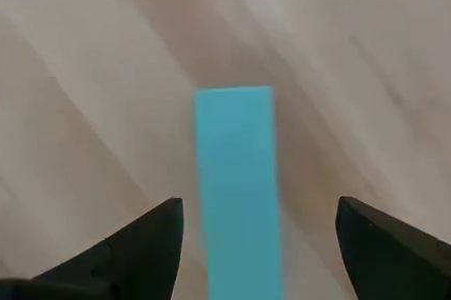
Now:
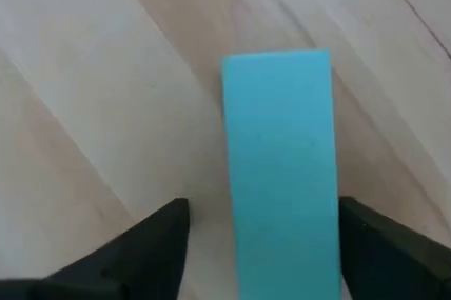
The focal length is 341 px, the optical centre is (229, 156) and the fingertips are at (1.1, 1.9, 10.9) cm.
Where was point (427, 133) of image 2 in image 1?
[371, 142]
